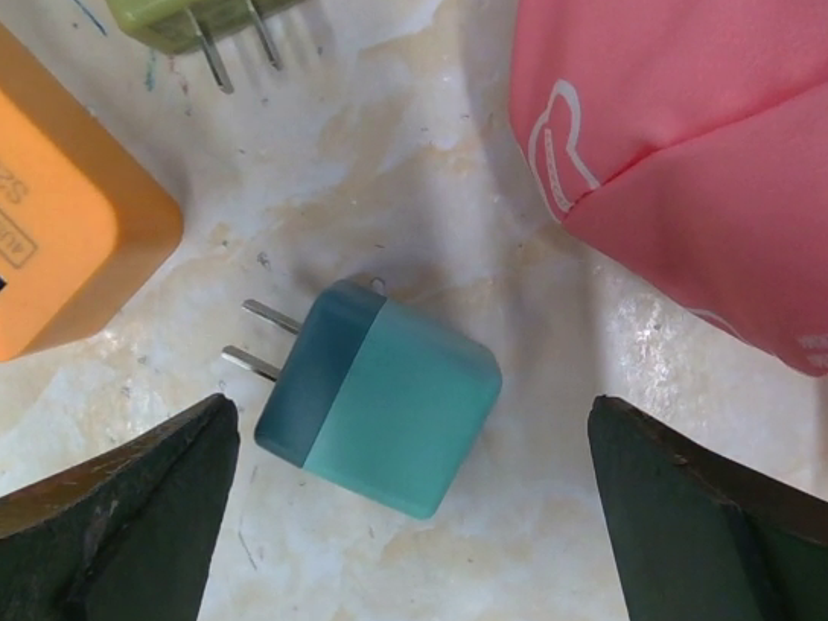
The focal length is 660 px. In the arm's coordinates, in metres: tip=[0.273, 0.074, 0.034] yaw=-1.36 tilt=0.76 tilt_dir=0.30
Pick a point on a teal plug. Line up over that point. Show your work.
Teal plug: at (388, 387)
Where the gripper would land: (418, 407)
Error right in the picture ≈ -0.006 m
Error up in the picture ≈ 0.005 m
Picture right, in the arm's axes = (cos(yaw), sin(yaw)) = (cos(-1.36), sin(-1.36)) = (0.209, -0.978)
Picture up, in the arm's axes = (-sin(yaw), cos(yaw)) = (0.978, 0.209)
Move = error right × picture right + error up × picture up = -0.006 × (0.209, -0.978) + 0.005 × (0.978, 0.209) = (0.004, 0.007) m
Goal = tip + move = (0.273, 0.074) + (0.004, 0.007) = (0.277, 0.081) m
Distance to move = √(0.004² + 0.007²) = 0.008 m
Already lined up (within 0.02 m)? 0.008 < 0.02, so yes
